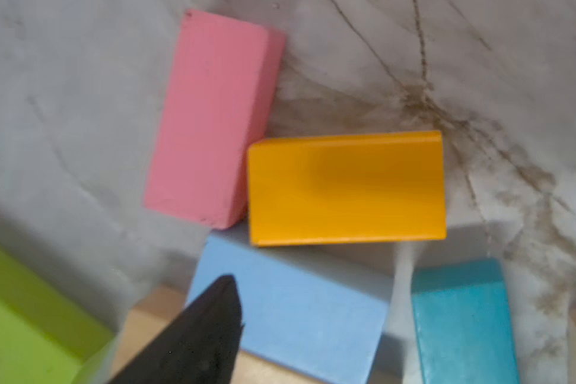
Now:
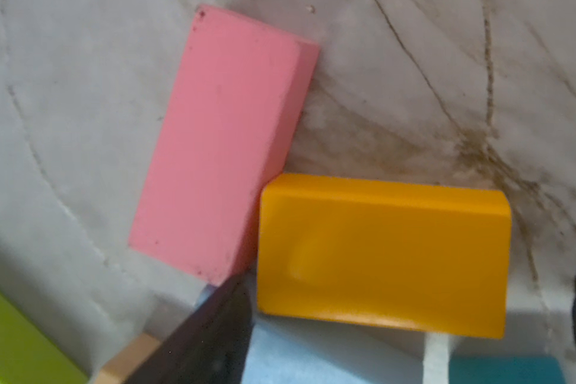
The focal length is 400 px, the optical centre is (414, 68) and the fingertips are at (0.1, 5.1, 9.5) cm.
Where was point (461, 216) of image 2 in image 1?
[403, 146]
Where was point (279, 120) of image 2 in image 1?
[257, 91]
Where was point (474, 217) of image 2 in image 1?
[413, 146]
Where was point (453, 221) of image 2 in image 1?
[398, 151]
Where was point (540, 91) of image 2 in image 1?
[462, 49]
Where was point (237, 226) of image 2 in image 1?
[231, 178]
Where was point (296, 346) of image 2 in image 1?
[287, 266]
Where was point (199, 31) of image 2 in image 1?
[188, 29]
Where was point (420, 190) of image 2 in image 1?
[374, 136]
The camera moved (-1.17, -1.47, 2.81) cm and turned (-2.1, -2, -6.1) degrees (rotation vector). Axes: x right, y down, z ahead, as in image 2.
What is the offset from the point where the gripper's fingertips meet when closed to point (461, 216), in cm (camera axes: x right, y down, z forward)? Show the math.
Same point in image 1: (403, 146)
Lens distortion: small
With the camera's turn undone = (403, 146) rotated by (2.1, 2, 6.1) degrees = (410, 130)
Parallax in y = 130 - 216 = -86 px
Pixels from centre = 130 - 68 = 62 px
Depth = (focal length * move down - pixels from centre * move ahead) / parallax = (400 * (-1.47) - 62 * 2.81) / (-86) = (-588 - 174.22) / (-86) = -762.22 / (-86) = 8.9 cm
Right of the camera: about 1.0 cm
Down from the camera: about 3.1 cm
Offset = (right, down, depth) - fingertips = (1.0, 3.1, 8.9) - (0.1, 5.1, 9.5) = (0.9, -2.0, -0.6) cm
Between the fingers? no
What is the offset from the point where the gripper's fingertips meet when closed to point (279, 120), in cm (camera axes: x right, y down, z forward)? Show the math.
Same point in image 1: (257, 91)
Lens distortion: small
With the camera's turn undone = (257, 91) rotated by (2.1, 2, 6.1) degrees = (272, 60)
Parallax in y = 60 - 120 = -60 px
Pixels from centre = 60 - 68 = -8 px
Depth = (focal length * move down - pixels from centre * move ahead) / parallax = (400 * (-1.47) - (-8) * 2.81) / (-60) = (-588 - (-22.48)) / (-60) = -565.52 / (-60) = 9.4 cm
Right of the camera = (x - centre x) * depth / focal length = (279 - 414) * 9.4 / 400 = -3.2 cm
Down from the camera = (y - centre y) * depth / focal length = (120 - 68) * 9.4 / 400 = 1.2 cm
Offset = (right, down, depth) - fingertips = (-3.2, 1.2, 9.4) - (0.1, 5.1, 9.5) = (-3.3, -3.9, -0.1) cm
Between the fingers? no
